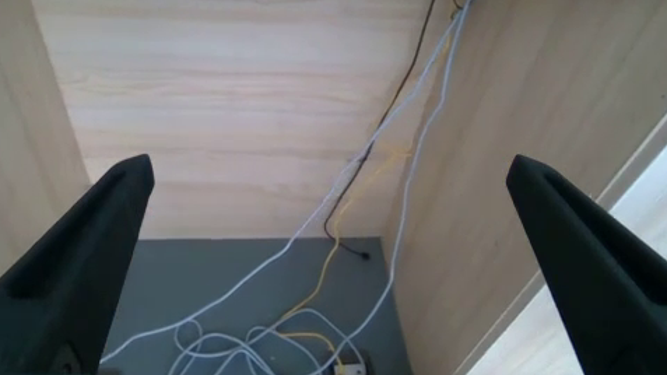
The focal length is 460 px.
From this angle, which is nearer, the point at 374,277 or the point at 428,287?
the point at 428,287

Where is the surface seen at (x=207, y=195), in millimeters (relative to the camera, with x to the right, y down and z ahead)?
(-299, 22, 1115)

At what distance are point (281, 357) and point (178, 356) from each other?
229 mm

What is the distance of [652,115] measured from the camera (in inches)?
19.33

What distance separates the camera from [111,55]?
2.751 ft

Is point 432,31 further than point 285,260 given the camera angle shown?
No

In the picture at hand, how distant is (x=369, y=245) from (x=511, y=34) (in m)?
0.687

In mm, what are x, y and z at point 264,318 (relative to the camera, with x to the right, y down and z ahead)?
(-161, 310, 1105)

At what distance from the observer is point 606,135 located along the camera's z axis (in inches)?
21.62

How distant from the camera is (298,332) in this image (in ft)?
3.605

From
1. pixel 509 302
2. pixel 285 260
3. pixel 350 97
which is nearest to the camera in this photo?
pixel 509 302

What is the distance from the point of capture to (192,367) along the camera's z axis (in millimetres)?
1021

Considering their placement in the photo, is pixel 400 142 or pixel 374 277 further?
pixel 374 277

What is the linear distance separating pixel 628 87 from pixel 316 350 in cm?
81.4

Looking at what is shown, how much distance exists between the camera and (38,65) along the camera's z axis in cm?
78.2

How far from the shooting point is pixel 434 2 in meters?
0.850

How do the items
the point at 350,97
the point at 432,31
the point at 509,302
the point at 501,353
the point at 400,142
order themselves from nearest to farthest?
the point at 509,302 → the point at 501,353 → the point at 432,31 → the point at 350,97 → the point at 400,142

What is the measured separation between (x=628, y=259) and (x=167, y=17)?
2.766 ft

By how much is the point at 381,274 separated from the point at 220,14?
735 mm

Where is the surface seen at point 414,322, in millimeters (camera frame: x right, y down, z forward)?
(178, 302, 1069)

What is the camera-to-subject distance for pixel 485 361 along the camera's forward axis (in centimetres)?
81.3

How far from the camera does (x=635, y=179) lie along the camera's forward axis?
508 millimetres

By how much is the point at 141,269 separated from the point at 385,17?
0.809 meters
